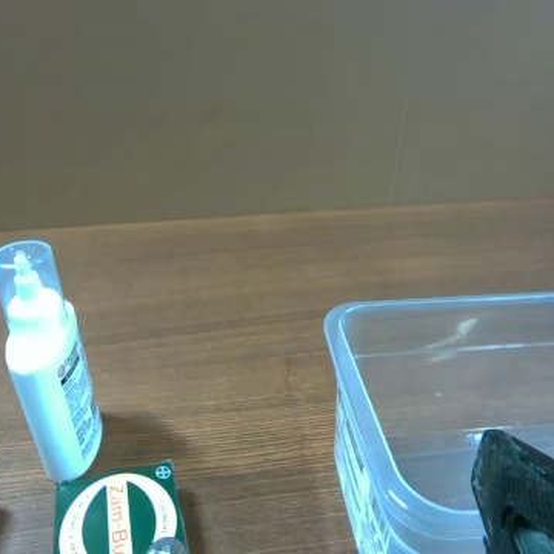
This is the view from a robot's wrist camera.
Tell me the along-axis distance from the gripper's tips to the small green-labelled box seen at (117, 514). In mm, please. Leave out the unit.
95
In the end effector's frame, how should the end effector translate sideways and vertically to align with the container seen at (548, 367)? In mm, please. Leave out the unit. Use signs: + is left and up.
(-189, -109)
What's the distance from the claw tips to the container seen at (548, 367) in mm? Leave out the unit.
281
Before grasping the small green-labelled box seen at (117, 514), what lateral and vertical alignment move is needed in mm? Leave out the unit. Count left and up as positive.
(58, -137)
